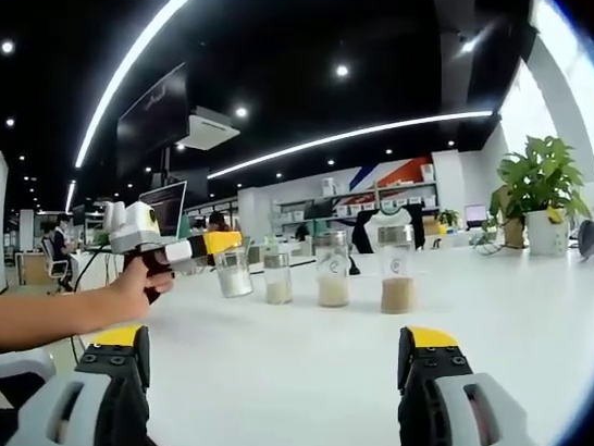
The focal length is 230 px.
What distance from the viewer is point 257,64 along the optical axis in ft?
7.748

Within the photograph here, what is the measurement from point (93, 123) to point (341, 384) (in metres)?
3.590

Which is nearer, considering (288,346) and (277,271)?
(288,346)

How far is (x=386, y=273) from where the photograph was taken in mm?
301

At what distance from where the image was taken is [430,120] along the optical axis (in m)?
3.061

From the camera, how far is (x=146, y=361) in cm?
8.0

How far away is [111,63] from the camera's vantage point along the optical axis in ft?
4.856

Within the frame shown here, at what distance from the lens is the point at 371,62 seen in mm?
2341

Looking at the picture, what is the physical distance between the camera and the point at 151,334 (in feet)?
0.750

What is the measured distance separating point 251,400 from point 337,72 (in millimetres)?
2688

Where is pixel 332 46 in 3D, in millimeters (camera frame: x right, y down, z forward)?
(473, -2073, 2099)

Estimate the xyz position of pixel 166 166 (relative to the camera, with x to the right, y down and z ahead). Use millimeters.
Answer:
(-581, -259, 900)

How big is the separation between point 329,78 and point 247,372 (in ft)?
11.127

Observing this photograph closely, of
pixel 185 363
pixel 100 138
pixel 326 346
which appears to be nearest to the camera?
pixel 185 363

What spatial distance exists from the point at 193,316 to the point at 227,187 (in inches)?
227.06

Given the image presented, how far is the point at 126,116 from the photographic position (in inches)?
33.16

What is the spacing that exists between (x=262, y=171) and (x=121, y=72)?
14.419 feet

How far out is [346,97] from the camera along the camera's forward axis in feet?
10.485

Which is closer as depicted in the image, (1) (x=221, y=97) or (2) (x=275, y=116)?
(1) (x=221, y=97)

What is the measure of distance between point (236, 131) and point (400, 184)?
3.514 meters

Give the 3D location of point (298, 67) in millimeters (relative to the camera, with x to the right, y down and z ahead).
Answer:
(70, -2014, 2505)

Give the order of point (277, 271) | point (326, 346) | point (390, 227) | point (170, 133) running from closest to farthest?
point (326, 346) → point (390, 227) → point (277, 271) → point (170, 133)

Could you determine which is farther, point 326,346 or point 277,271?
point 277,271
